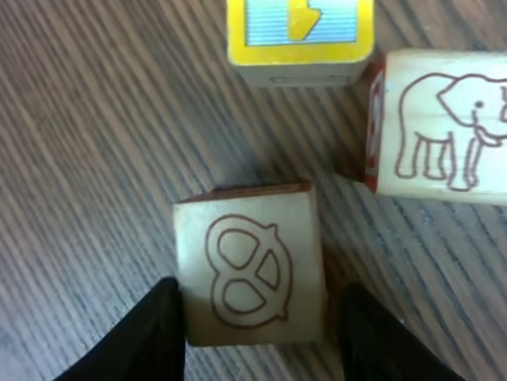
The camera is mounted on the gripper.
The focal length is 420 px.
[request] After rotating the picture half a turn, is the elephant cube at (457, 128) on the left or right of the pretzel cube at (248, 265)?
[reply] left
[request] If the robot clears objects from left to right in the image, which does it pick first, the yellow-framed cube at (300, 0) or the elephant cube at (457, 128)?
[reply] the yellow-framed cube
